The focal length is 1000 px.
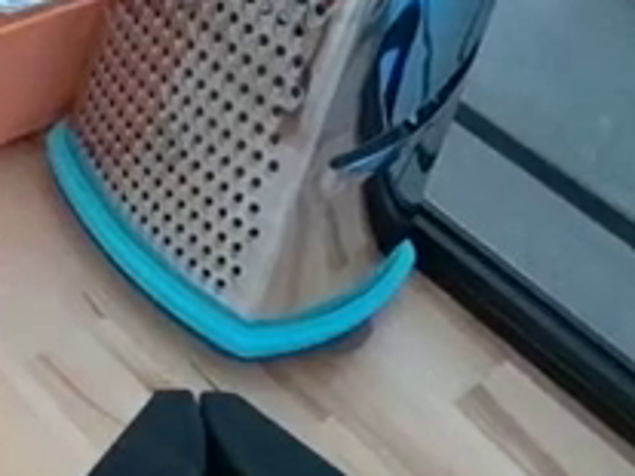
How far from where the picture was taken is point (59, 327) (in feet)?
1.27

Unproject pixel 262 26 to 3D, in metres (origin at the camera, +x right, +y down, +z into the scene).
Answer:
(-0.019, -0.068, 0.328)

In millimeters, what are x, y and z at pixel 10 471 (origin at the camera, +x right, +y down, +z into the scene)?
(-107, 82, 335)

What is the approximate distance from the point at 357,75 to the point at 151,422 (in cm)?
24.6

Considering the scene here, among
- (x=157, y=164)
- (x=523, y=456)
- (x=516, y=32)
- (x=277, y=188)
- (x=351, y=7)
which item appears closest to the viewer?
(x=351, y=7)

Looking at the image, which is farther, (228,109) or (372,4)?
(228,109)

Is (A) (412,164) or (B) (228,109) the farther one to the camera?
(A) (412,164)

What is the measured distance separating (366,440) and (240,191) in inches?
4.37

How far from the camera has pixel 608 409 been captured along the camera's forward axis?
44.2 centimetres

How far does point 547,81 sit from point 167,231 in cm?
212.2

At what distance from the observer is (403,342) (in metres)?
0.44

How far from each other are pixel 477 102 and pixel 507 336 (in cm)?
185.0

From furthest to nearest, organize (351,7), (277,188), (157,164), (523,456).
(523,456)
(157,164)
(277,188)
(351,7)

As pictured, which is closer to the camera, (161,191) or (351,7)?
(351,7)

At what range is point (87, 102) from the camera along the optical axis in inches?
16.19

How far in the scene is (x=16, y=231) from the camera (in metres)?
0.41

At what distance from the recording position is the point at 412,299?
0.46m

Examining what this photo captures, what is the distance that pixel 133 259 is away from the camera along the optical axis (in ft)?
1.30

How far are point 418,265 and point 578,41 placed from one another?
88.16 inches

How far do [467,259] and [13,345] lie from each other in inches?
8.08

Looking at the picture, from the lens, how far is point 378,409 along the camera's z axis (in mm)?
410

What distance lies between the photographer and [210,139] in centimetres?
35.9

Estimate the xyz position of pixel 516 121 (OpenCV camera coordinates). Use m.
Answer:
(0.405, -0.245, 2.253)
